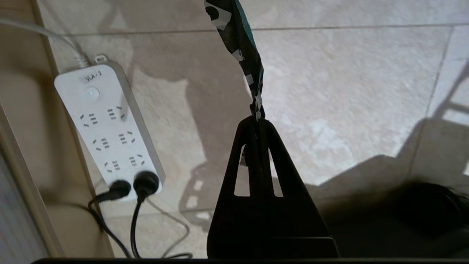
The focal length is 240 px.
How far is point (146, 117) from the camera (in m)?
0.364
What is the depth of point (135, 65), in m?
0.332
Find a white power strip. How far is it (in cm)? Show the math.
Position in the image: (93, 87)
Edge pixels: (85, 145), (141, 117)
Size in pixels = sqrt((141 - 85)^2 + (145 - 117)^2) = 63 px
Real size ≈ 8.6 cm
Distance = focal length * real size / size in pixels = 240 * 8.6 / 63 = 32.8 cm
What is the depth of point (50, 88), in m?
0.330
